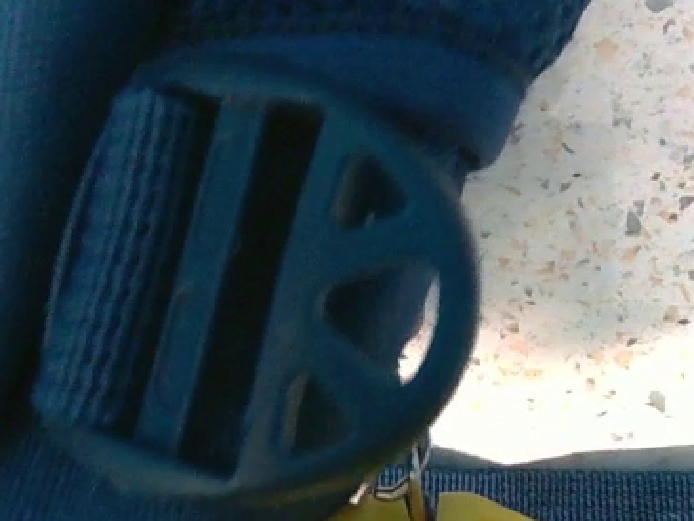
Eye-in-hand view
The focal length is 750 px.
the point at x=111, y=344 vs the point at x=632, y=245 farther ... The point at x=632, y=245
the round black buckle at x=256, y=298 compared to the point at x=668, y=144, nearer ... The round black buckle at x=256, y=298
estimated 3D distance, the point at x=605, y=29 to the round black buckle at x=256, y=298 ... 8.8cm
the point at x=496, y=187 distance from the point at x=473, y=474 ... 5.1cm
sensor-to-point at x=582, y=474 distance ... 12.8cm
